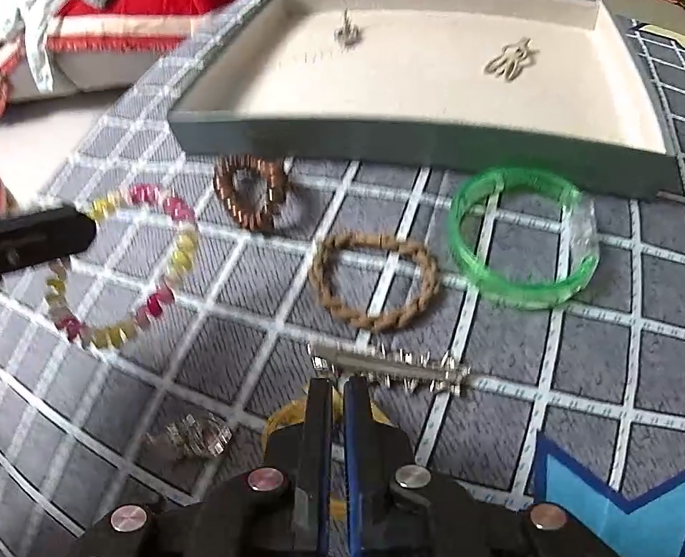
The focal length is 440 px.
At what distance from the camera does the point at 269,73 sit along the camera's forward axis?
12.03 inches

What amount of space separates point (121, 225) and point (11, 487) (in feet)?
0.566

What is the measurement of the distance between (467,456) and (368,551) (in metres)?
0.098

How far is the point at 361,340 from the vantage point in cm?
18.4

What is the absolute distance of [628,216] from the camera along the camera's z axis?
0.636 ft

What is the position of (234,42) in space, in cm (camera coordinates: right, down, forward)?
(-8.3, -18.3, 29.9)

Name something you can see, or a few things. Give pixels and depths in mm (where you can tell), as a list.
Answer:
- silver clip [395, 366]: 173 mm
- yellow band [284, 417]

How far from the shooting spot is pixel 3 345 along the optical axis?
0.721 ft

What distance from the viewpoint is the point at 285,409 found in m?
0.172

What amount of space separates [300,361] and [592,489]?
0.432 feet

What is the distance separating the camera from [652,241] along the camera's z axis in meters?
0.184

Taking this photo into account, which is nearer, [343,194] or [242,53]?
[343,194]

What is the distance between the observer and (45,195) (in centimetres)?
29.1

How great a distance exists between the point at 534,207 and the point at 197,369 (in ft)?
0.592

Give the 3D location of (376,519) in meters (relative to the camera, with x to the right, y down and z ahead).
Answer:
(0.006, 0.044, 0.071)

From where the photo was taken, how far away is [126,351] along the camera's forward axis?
0.200 meters

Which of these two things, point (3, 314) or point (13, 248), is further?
point (3, 314)

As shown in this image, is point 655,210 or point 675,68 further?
point 675,68
